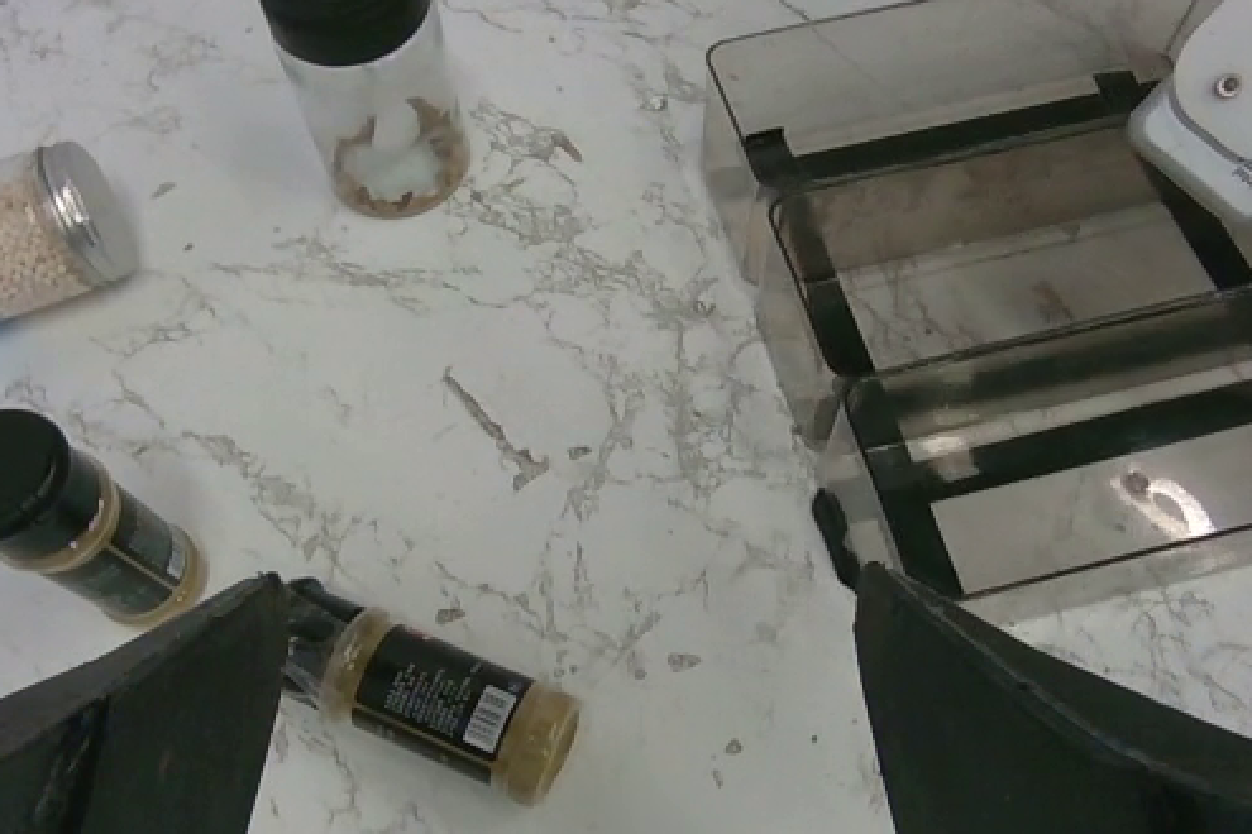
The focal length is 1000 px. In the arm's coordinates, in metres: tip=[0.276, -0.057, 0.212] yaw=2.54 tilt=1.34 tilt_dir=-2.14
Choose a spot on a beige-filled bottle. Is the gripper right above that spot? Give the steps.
Beige-filled bottle: pixel (466, 711)
Where the gripper would land: (640, 799)
Offset right in the picture: about -0.051 m
Offset up in the picture: about 0.022 m
Picture right, in the arm's axes = (cos(yaw), sin(yaw)) = (cos(2.54), sin(2.54)) = (-0.824, 0.566)
Picture up, in the arm's axes = (-sin(yaw), cos(yaw)) = (-0.566, -0.824)
Move = offset right * picture right + offset up * picture up = -0.051 * (-0.824, 0.566) + 0.022 * (-0.566, -0.824) = (0.030, -0.047) m
Goal = tip + move = (0.276, -0.057) + (0.030, -0.047) = (0.306, -0.104) m
Distance to move = sqrt(0.030^2 + (-0.047)^2) = 0.056 m
Lined up (within 0.02 m)? 0.056 >= 0.02, so no
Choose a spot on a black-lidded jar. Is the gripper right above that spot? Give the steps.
Black-lidded jar: pixel (11, 489)
Where the gripper would land: (640, 799)
Offset right in the picture: about -0.169 m
Offset up in the picture: about 0.070 m
Picture right, in the arm's axes = (cos(yaw), sin(yaw)) = (cos(2.54), sin(2.54)) = (-0.824, 0.566)
Picture up, in the arm's axes = (-sin(yaw), cos(yaw)) = (-0.566, -0.824)
Move = offset right * picture right + offset up * picture up = -0.169 * (-0.824, 0.566) + 0.070 * (-0.566, -0.824) = (0.100, -0.153) m
Goal = tip + move = (0.276, -0.057) + (0.100, -0.153) = (0.376, -0.210) m
Distance to move = sqrt(0.100^2 + (-0.153)^2) = 0.183 m
Lined up (within 0.02 m)? 0.183 >= 0.02, so no
